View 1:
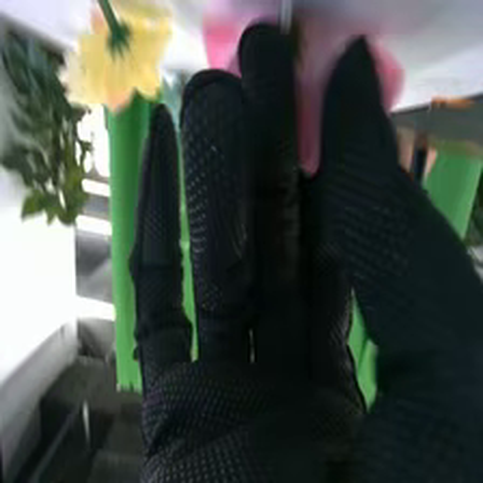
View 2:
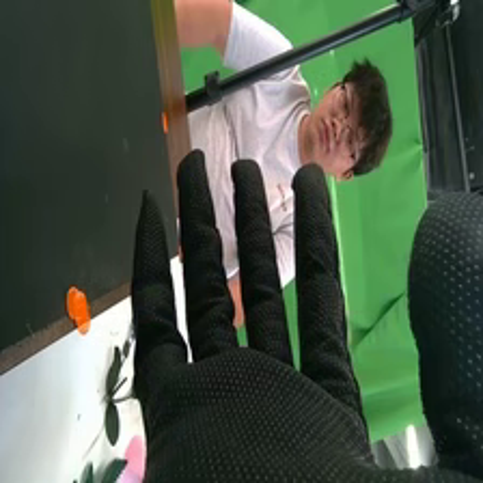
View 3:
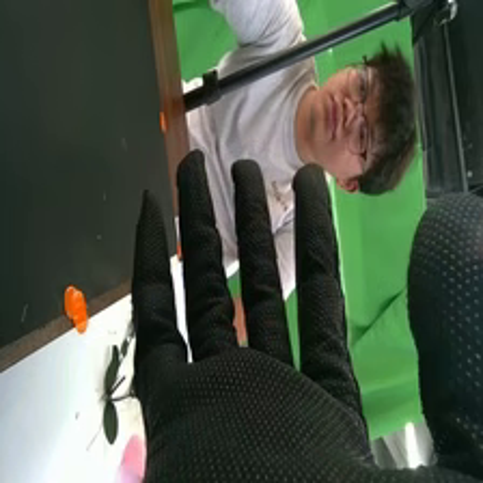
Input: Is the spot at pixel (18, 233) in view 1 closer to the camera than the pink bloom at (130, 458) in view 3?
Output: no
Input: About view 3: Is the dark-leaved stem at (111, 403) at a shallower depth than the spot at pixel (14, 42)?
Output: no
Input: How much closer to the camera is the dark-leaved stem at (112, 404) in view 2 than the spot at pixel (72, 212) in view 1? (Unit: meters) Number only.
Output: 2.23
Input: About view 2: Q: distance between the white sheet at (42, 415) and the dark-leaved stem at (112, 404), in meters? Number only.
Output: 0.06
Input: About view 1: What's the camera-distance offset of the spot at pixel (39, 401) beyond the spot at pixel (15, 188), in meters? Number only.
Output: 0.39
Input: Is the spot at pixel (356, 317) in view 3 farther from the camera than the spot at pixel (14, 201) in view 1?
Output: no
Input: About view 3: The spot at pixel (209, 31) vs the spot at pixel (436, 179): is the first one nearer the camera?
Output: yes
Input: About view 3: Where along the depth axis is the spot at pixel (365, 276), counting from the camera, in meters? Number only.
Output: 1.22
